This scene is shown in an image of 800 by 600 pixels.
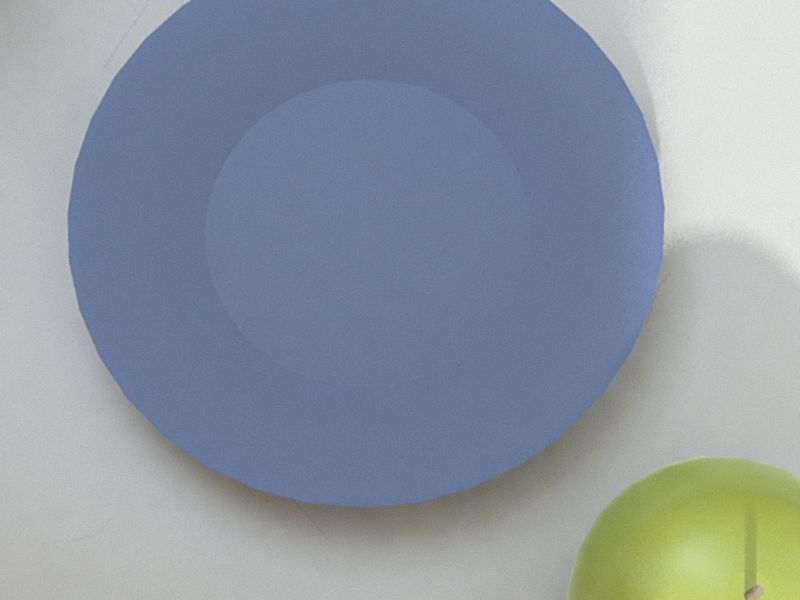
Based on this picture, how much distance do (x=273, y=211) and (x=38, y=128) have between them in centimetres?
7.5

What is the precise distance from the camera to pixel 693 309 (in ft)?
1.462

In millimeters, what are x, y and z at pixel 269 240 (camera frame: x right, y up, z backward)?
(-36, 17, -450)

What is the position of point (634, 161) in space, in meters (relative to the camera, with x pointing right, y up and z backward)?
(0.064, 0.038, -0.440)

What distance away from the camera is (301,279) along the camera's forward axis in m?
0.447

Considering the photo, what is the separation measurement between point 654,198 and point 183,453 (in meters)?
0.145

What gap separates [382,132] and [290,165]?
0.028 m

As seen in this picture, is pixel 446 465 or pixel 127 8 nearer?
pixel 446 465

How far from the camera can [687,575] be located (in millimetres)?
358

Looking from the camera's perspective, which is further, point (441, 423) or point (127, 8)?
point (127, 8)

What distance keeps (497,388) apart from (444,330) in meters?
0.024

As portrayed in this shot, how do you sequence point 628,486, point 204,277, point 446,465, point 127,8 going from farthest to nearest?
point 127,8 > point 204,277 > point 446,465 > point 628,486

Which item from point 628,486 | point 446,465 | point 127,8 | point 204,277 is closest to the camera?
point 628,486

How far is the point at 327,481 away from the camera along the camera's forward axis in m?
0.416

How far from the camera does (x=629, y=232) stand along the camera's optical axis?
1.428ft

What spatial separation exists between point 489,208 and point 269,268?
64 mm

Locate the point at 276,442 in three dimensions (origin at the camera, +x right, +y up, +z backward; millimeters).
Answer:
(-32, -37, -423)

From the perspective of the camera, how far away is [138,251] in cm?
44.2

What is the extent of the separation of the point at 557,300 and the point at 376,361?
0.052 meters

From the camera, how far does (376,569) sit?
427 millimetres

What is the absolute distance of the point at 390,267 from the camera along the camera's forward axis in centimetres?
44.7

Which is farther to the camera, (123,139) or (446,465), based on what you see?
(123,139)

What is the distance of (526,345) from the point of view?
0.434 metres
